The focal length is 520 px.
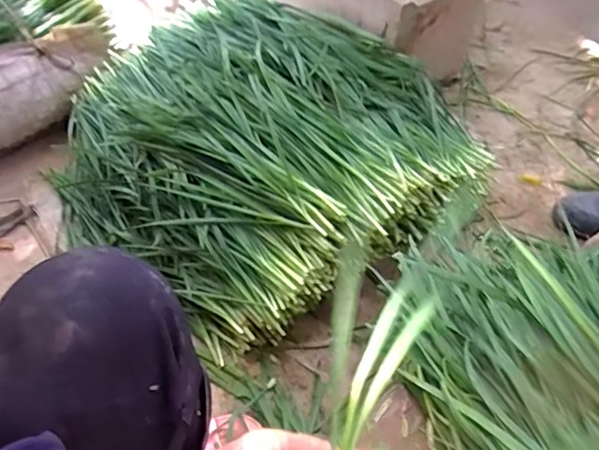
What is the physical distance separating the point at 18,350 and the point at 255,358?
537mm

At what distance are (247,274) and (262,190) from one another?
0.131 meters

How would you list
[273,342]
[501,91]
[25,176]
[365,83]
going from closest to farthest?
[273,342] → [365,83] → [25,176] → [501,91]

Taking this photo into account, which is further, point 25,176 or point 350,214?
point 25,176

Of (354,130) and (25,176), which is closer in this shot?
(354,130)

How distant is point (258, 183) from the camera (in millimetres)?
806

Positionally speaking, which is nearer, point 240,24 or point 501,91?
point 240,24

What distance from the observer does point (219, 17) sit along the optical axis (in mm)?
1141

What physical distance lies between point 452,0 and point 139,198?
30.70 inches

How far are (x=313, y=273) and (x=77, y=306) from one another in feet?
1.574

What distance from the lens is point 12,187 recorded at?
42.49 inches

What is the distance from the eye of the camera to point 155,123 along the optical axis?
883mm

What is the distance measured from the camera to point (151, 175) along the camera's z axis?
84.2 centimetres

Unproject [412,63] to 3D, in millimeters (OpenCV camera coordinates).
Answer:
(231, -331, 1077)

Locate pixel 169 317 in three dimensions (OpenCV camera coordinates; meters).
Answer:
(-0.097, 0.069, 0.387)

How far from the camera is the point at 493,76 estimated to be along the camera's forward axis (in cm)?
138.7

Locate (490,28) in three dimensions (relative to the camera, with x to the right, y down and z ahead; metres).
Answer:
(0.549, -0.564, 1.517)

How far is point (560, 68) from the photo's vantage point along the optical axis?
1427mm

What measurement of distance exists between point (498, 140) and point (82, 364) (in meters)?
1.099

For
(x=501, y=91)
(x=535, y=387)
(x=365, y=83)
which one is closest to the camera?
(x=535, y=387)

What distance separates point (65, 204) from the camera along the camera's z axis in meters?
1.029

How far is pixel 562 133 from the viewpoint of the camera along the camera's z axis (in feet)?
4.120

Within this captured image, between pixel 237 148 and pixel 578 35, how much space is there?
4.002ft
